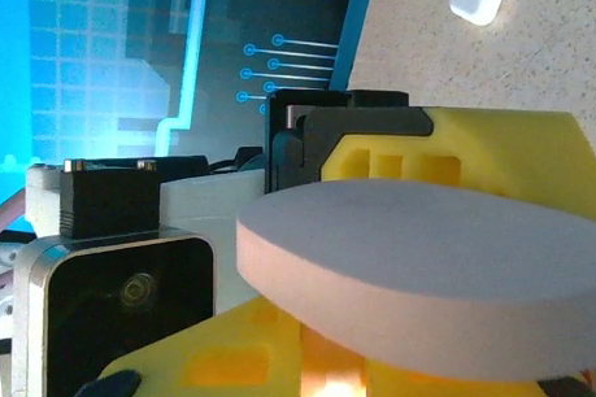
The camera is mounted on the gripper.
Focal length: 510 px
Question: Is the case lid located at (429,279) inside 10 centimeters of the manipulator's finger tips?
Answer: Yes

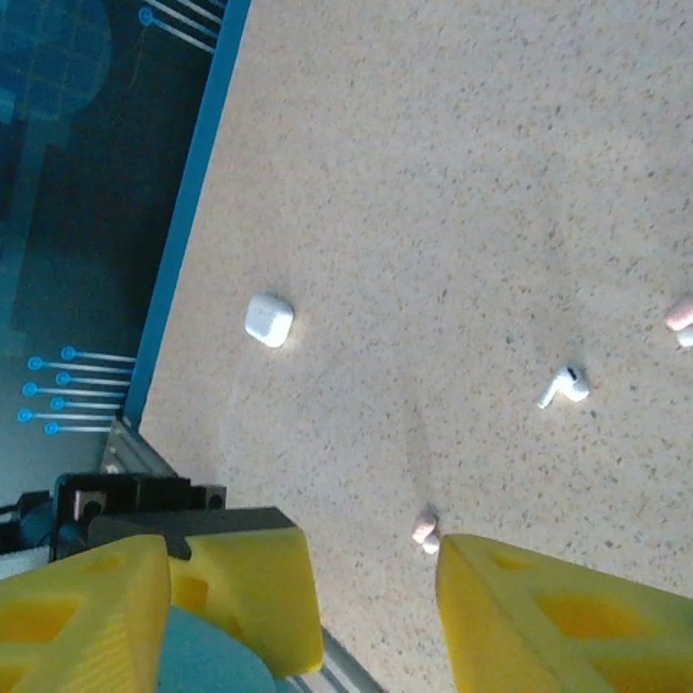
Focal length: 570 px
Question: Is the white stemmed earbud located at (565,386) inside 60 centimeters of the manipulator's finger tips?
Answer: Yes

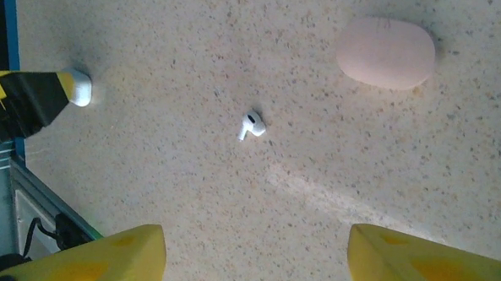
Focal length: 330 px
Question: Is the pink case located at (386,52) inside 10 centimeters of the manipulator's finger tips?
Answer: No

